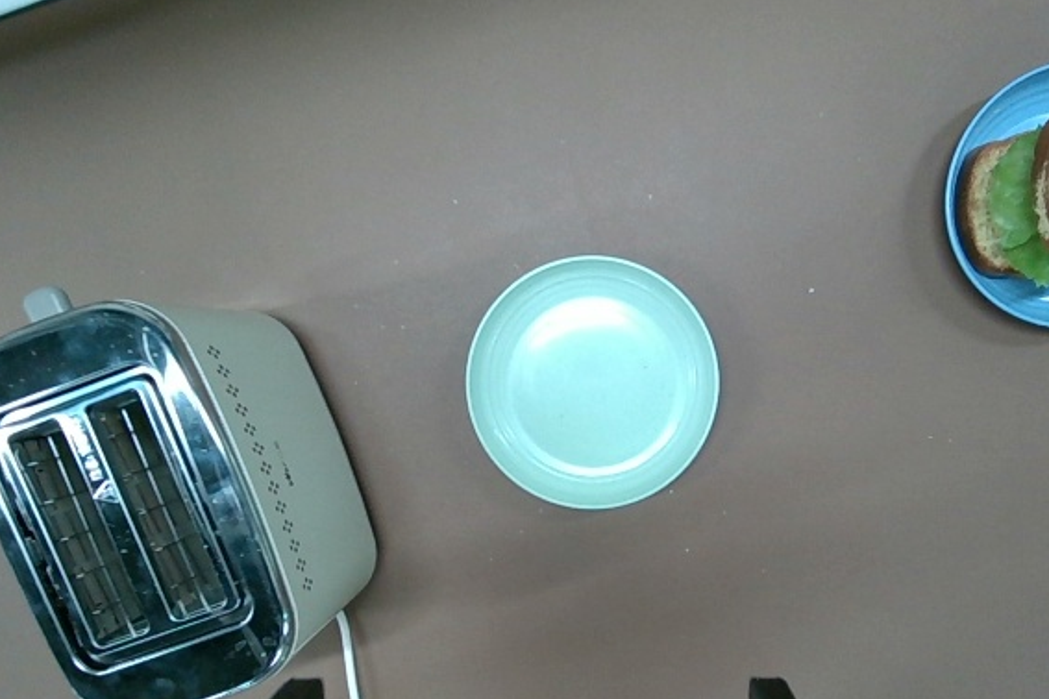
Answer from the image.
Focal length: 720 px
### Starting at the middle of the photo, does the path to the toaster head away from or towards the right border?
away from

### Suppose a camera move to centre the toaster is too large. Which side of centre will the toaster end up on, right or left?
right

